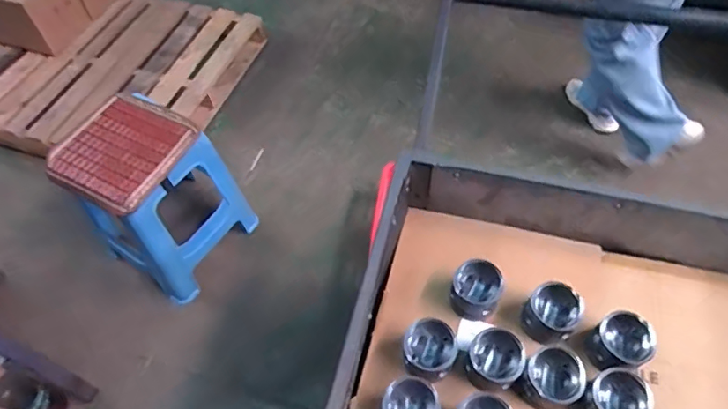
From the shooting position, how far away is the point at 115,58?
1906mm

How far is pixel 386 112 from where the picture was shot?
5.968 feet

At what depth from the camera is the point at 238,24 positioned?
6.550ft

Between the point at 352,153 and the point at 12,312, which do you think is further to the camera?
the point at 352,153

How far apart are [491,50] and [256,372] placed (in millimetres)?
1374

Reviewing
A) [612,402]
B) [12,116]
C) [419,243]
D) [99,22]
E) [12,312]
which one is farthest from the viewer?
[99,22]

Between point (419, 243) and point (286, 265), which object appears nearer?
point (419, 243)

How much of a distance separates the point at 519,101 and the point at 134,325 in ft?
5.14

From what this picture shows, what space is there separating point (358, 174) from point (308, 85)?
468 mm

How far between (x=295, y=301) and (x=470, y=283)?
0.68 m

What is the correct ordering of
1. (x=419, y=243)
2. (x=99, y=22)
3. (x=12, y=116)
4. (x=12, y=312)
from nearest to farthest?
(x=419, y=243) → (x=12, y=312) → (x=12, y=116) → (x=99, y=22)

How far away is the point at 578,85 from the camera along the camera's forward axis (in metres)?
1.81

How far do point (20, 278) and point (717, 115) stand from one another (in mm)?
2443

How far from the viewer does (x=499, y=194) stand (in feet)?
2.96

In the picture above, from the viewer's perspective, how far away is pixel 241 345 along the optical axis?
1377mm

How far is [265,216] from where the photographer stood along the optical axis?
1.68 m

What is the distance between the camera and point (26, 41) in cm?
200.4

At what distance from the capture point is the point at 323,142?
1816mm

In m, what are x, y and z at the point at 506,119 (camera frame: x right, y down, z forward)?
(0.571, -0.341, 1.987)

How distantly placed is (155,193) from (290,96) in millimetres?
892

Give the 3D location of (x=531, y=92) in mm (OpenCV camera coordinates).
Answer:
(653, -437, 1925)

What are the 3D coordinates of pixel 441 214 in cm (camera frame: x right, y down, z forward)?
(15.5, 2.0, 99.8)
